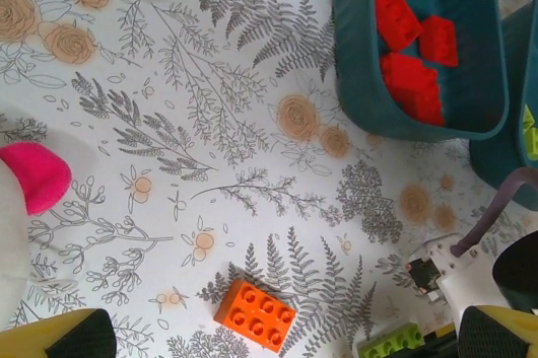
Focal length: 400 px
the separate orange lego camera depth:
27.2cm
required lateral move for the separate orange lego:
left
